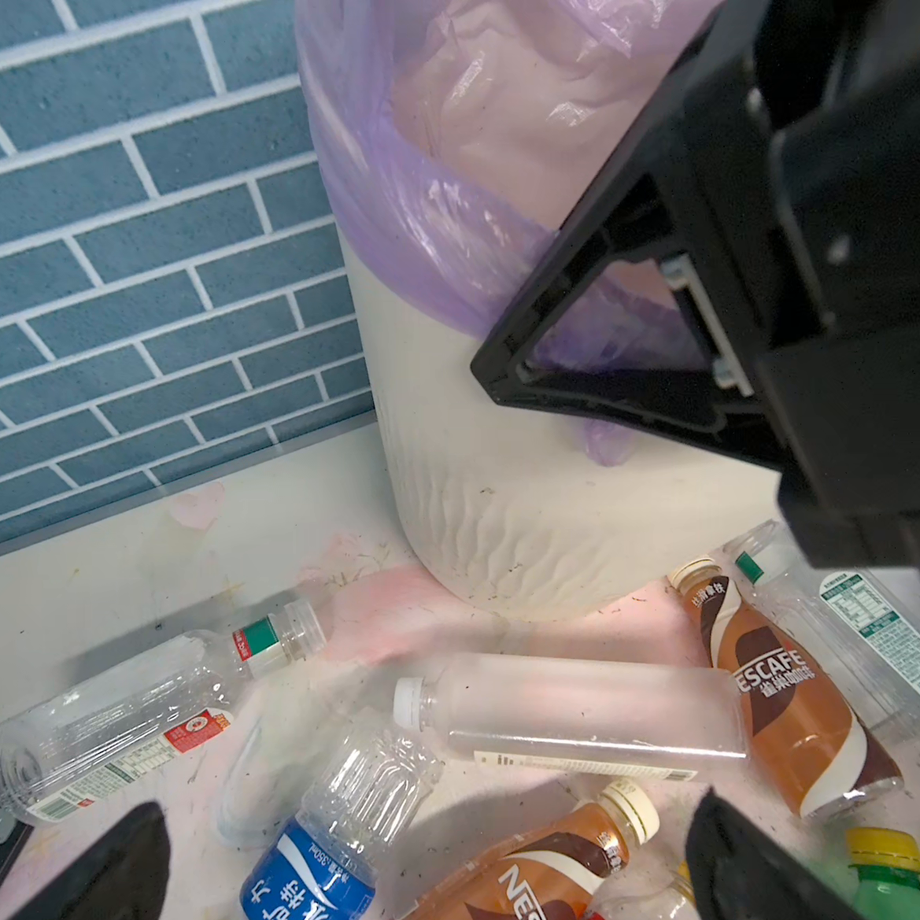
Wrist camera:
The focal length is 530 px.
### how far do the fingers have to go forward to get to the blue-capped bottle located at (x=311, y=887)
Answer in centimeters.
10.5 centimeters.

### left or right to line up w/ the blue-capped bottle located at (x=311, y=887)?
Left.

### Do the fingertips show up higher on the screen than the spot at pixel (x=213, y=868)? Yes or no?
Yes.

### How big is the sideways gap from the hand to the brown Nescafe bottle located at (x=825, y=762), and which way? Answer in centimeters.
Right 21.6 centimeters.

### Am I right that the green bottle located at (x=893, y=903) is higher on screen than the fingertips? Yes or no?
No.

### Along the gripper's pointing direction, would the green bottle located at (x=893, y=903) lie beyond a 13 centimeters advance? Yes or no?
No.

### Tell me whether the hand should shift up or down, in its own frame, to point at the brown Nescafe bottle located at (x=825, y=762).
Down.

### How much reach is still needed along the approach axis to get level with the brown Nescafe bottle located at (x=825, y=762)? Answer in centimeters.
13.3 centimeters.

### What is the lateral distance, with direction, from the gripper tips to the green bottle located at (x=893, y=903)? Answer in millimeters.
Right 238 millimeters.

